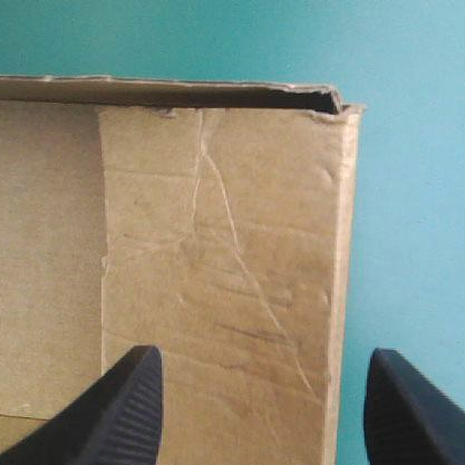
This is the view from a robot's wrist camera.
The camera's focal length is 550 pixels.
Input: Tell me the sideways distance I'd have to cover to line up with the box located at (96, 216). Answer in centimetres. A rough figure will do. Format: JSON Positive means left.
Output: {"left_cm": 10}
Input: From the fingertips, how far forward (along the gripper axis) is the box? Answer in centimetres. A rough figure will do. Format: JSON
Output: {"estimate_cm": 20}
